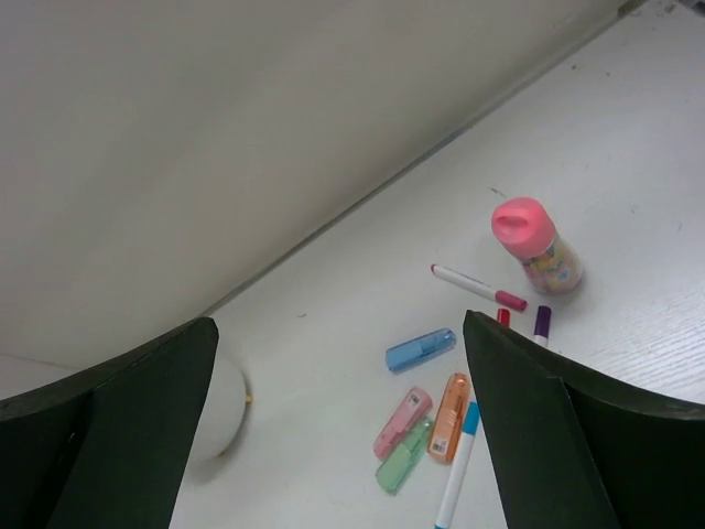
So how far away from us is the spot at (x=563, y=259) in this picture in mm? Digits only.

375

So how far away from us is the spot at (x=269, y=428) in this picture in mm? Digits only.

586

So how far away from us is the spot at (x=181, y=205) in this picture in mm? Digits only.

643

So how far away from us is the spot at (x=421, y=219) in this picture in mm? Digits only.

573

So how far away from us is the spot at (x=370, y=284) in this picture in mm? Digits only.

580

So how far away from us is the spot at (x=191, y=407) in this picture in mm? Digits only.

126

Estimate the distance between the camera and the spot at (x=545, y=485). Measure in mm. Digits only.

88

If you stretched a string from the spot at (x=370, y=284) straight to the spot at (x=563, y=259), how long would it be in mm? Digits only.

261

